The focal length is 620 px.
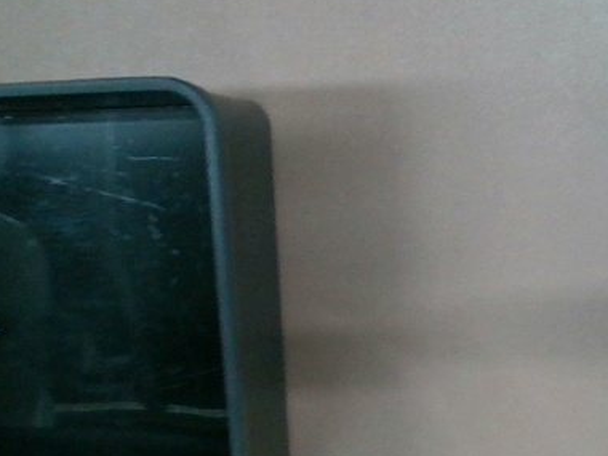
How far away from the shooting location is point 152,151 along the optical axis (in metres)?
0.27

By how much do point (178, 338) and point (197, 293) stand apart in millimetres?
25

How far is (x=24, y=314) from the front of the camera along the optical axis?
0.991 feet

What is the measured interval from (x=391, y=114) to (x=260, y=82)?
0.06 m

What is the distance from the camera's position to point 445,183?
259mm

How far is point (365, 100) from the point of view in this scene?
0.26 m

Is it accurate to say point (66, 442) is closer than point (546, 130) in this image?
No

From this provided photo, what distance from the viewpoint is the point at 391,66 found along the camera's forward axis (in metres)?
0.25

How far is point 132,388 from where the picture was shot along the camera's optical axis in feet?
0.99

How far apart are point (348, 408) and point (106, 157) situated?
0.525 feet

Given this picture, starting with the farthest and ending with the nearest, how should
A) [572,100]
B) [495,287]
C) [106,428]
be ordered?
[106,428]
[495,287]
[572,100]

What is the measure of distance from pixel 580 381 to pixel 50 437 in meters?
0.26

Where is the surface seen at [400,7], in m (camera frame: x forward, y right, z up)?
(0.247, 0.038, 0.087)

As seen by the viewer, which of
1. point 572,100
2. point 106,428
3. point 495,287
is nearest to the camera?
point 572,100

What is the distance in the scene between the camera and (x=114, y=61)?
273 mm

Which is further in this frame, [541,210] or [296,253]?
[296,253]

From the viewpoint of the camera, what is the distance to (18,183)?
286 millimetres

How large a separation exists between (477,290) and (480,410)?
2.33 inches

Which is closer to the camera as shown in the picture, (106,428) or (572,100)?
(572,100)

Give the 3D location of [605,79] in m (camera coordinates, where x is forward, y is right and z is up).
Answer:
(0.239, 0.118, 0.058)

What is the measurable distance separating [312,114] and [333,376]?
0.12 metres

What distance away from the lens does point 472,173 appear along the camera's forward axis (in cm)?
25.6

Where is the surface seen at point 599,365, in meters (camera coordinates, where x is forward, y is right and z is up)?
(0.265, 0.131, -0.061)
